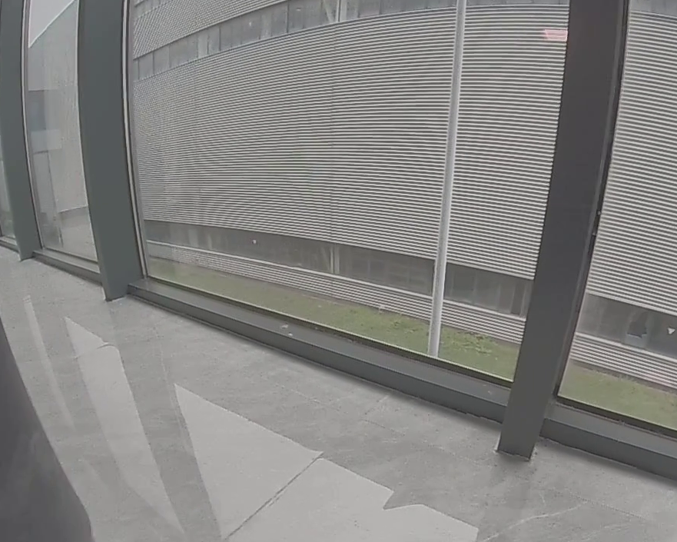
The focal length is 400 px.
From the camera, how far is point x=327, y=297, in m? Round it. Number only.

0.94

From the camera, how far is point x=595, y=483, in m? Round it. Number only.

0.48

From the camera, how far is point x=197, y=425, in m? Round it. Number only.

0.69

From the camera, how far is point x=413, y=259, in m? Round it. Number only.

0.78

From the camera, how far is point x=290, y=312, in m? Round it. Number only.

1.02

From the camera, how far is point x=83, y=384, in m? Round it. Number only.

0.85

